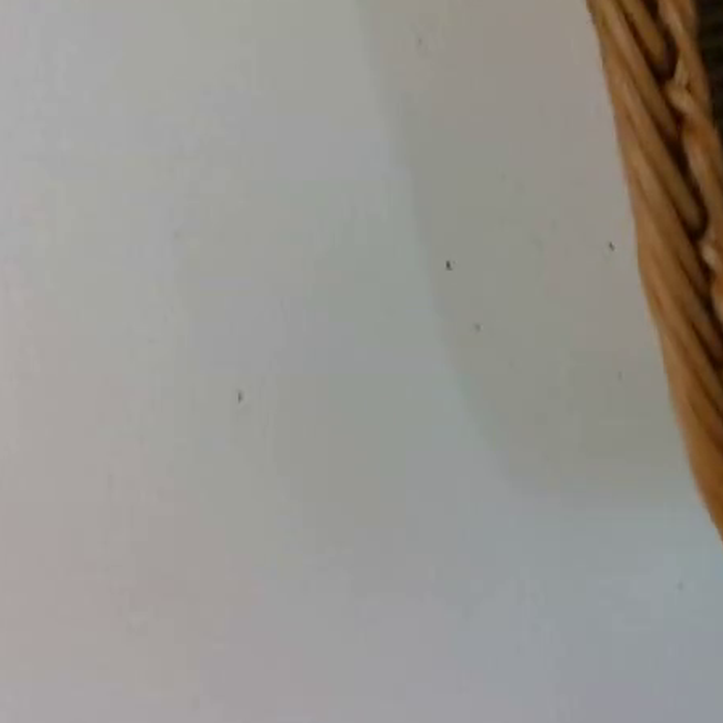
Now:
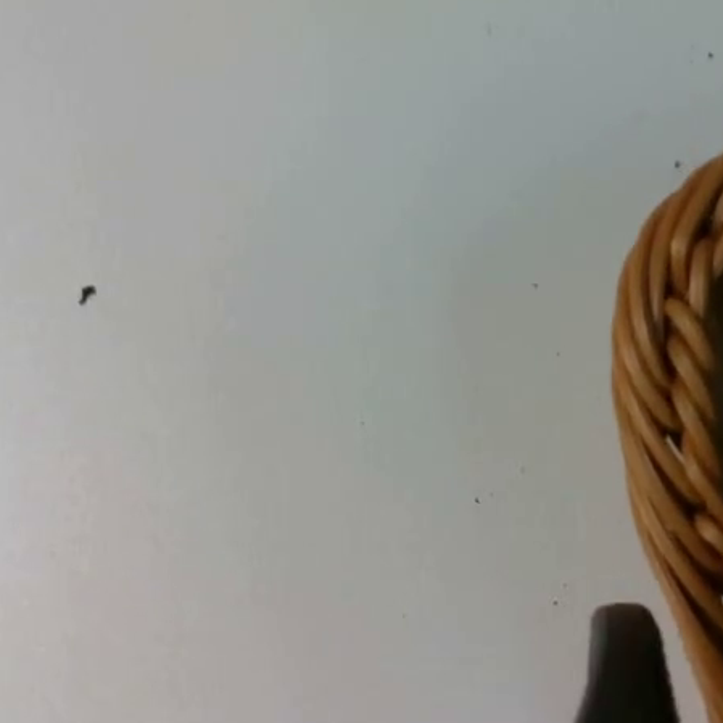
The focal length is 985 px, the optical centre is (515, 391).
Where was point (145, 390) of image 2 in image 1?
out of view
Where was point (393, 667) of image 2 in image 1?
[258, 107]
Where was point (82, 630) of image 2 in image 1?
out of view
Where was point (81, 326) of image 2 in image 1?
out of view
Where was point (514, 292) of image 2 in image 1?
out of view
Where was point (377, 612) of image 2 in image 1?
[242, 49]
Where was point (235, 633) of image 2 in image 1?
[87, 57]
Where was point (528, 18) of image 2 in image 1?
out of view
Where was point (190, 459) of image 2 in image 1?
out of view
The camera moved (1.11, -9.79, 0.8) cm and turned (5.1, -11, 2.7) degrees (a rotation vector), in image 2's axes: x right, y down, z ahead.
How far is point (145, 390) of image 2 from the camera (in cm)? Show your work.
Match in image 1: out of view, so can't triangulate
Estimated depth ≈ 21.5 cm
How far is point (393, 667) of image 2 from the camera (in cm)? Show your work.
Match in image 1: (258, 107)
Lens distortion: small
With the camera's turn undone = (258, 107) rotated by (-5.1, 11, -2.7) degrees = (446, 215)
Disparity in y = 215 − 667 = -452 px
Pixels from centre = 215 − 391 = -176 px
Depth = (focal length × move down − pixels from centre × move ahead) / disparity = (985 × (-9.79) − (-176) × 0.8) / (-452) = (-9643.15 − (-140.8)) / (-452) = -9502.35 / (-452) = 21.0 cm
